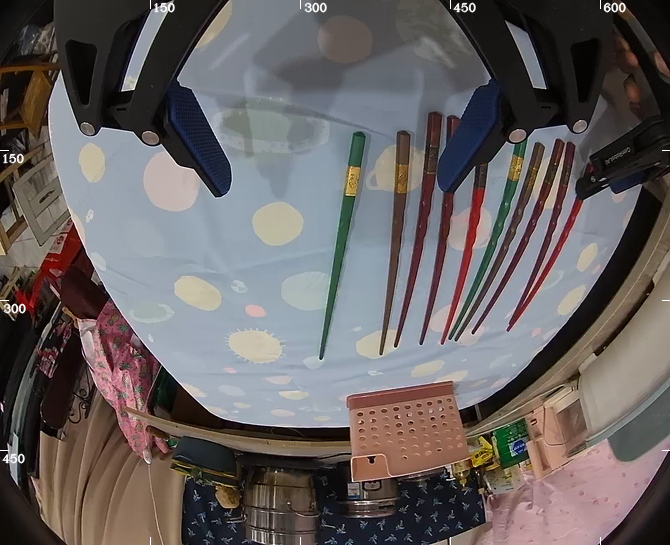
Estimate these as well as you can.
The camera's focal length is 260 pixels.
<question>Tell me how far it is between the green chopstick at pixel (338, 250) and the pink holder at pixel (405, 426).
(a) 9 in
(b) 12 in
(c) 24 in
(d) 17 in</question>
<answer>b</answer>
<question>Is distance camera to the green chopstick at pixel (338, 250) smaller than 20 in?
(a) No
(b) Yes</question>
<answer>b</answer>
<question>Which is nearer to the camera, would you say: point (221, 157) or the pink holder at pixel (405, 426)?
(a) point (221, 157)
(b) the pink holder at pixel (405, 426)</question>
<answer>a</answer>
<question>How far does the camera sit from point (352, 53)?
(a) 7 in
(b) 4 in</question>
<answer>b</answer>
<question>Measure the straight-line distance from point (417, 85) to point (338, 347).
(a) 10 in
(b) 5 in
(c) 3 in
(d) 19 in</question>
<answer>a</answer>
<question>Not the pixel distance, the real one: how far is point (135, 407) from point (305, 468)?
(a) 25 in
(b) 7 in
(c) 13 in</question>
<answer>a</answer>
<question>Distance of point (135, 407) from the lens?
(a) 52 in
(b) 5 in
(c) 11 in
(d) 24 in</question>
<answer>d</answer>
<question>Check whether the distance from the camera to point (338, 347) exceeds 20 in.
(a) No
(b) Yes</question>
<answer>a</answer>
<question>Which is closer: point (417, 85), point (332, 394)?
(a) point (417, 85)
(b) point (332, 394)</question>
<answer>a</answer>
